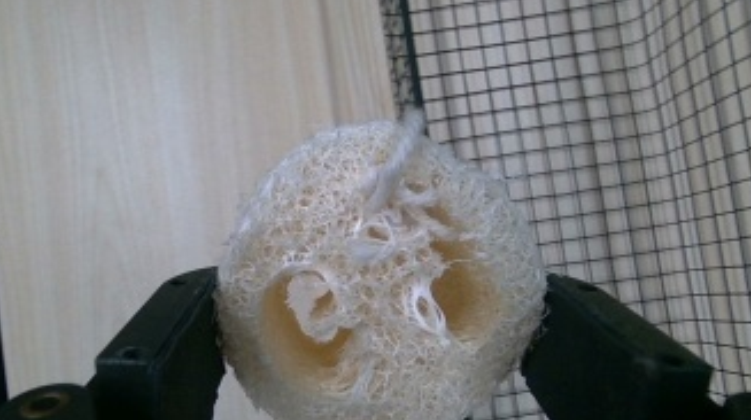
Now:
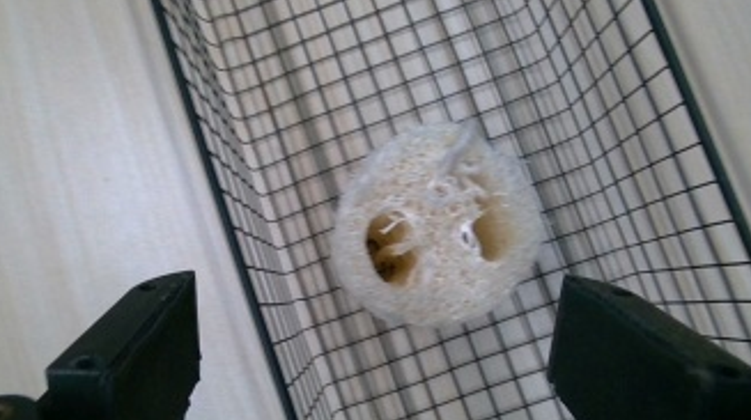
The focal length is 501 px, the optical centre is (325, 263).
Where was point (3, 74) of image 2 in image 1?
[200, 61]
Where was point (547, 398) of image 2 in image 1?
hidden
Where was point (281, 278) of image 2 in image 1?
hidden
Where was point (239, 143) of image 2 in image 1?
hidden
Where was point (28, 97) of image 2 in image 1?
[219, 86]
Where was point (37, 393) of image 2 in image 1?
hidden
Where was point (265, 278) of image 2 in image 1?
hidden
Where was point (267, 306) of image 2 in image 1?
hidden
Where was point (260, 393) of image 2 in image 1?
hidden
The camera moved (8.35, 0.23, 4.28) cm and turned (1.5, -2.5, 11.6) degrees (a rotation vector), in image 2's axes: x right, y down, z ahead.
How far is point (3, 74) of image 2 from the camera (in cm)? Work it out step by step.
Match in image 1: (200, 61)
Lens distortion: small
Corrected for the turn = (200, 61) rotated by (-1.5, 2.5, -11.6) degrees = (188, 105)
Shift in x = 188 − 3 = 185 px
Pixels from centre = 188 − 325 = -137 px
Depth = (focal length × move right − pixels from centre × move ahead) ÷ shift = (501 × 8.35 − (-137) × 4.28) ÷ 185 = (4183.35 − (-586.36)) ÷ 185 = 4769.71 ÷ 185 = 25.8 cm
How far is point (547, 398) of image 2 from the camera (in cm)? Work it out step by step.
Match in image 1: hidden, so can't triangulate
Estimated depth ≈ 22.1 cm
